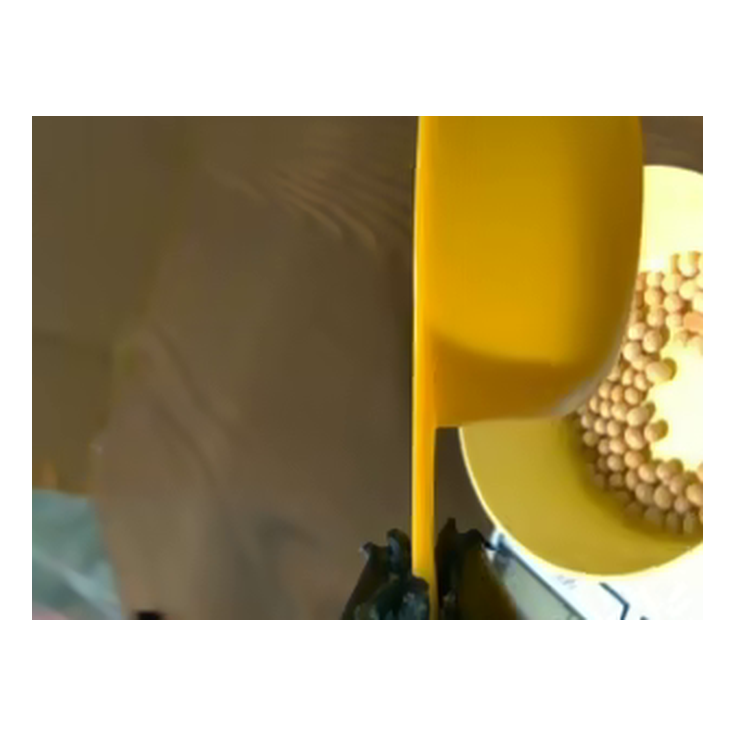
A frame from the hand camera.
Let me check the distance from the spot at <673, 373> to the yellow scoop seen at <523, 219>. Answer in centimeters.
14.8cm.
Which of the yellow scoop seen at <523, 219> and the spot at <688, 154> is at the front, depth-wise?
The yellow scoop seen at <523, 219>.
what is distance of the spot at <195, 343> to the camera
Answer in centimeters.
72.7cm.
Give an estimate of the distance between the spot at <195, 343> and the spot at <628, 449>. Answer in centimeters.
56.3cm.
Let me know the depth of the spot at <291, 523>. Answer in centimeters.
49.9cm.
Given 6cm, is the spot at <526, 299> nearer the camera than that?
No.
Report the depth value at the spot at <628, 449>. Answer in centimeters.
22.9cm.
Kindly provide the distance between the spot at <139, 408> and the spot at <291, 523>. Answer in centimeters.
41.2cm.
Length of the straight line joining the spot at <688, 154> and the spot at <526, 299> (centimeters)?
23.5cm.
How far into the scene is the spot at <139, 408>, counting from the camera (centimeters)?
84.5cm.
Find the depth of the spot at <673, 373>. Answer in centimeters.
21.9cm.
